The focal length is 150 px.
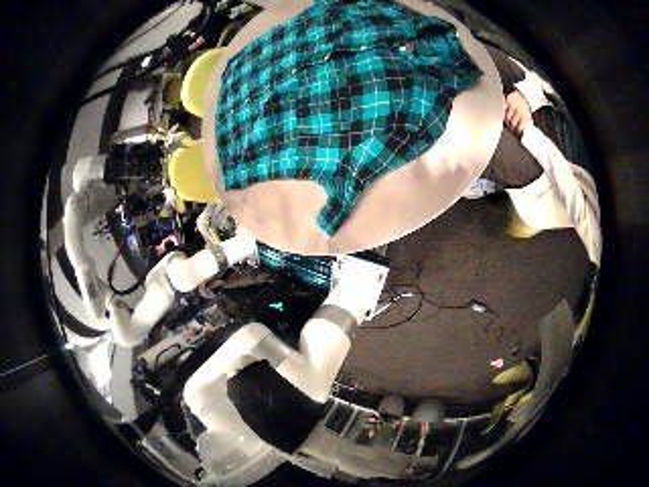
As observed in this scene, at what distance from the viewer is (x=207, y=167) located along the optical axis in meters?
0.492

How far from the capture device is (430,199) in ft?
0.634

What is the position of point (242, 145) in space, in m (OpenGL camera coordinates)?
(-0.205, 0.250, -0.337)

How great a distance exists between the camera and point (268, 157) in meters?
0.306

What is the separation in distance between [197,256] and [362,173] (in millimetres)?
532

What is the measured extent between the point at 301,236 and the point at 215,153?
45.0 cm

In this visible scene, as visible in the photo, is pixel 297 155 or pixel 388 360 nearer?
pixel 297 155

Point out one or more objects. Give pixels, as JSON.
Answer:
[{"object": "shirt", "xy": [335, 92]}]

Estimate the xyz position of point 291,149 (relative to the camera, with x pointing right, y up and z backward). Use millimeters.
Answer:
(-57, 178, -270)

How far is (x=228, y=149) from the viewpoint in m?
0.375

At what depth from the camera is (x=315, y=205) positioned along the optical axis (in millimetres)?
303

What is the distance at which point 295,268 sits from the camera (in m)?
0.498

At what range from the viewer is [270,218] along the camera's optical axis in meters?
0.385

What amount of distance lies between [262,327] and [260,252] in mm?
402

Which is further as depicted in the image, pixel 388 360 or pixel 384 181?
pixel 388 360

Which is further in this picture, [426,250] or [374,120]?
[426,250]

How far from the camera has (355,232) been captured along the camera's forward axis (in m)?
0.277

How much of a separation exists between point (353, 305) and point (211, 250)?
1.567 feet
